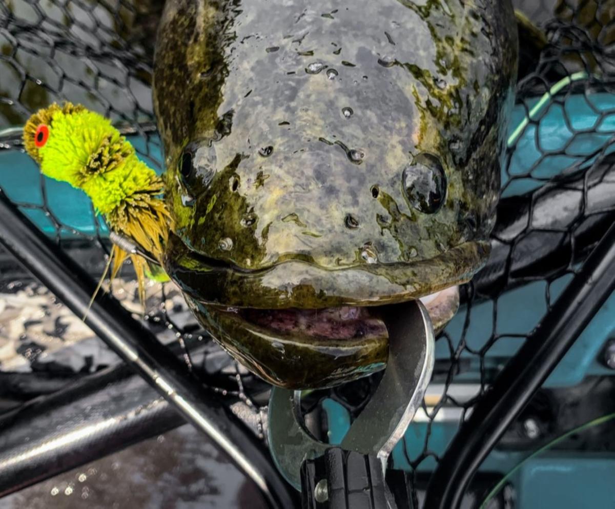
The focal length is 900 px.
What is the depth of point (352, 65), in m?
0.25
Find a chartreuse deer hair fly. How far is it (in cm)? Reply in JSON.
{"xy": [102, 178], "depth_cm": 26.4}
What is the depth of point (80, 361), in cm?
34.4
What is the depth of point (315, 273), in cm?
22.1
